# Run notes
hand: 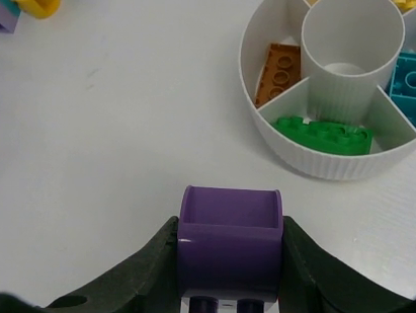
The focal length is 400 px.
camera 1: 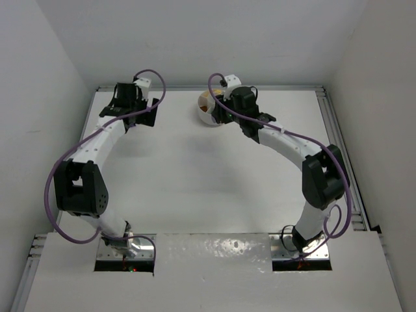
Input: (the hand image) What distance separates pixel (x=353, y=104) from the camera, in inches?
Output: Pixel (x=353, y=104) sits about 10.5 in away.
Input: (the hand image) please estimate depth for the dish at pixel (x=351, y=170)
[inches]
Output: About 10.5 in from the camera.
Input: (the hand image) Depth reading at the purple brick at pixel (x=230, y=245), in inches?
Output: That's 4.8 in.
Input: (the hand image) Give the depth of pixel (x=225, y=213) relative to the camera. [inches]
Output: Approximately 5.3 in.
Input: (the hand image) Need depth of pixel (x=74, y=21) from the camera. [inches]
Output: It's roughly 17.4 in from the lens.
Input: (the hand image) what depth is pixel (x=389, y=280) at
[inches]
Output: About 11.7 in from the camera.
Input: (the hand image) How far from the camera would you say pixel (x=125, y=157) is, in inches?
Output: Around 15.0 in.
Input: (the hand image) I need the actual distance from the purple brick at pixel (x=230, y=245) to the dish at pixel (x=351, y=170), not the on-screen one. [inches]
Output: 6.8 in or so.
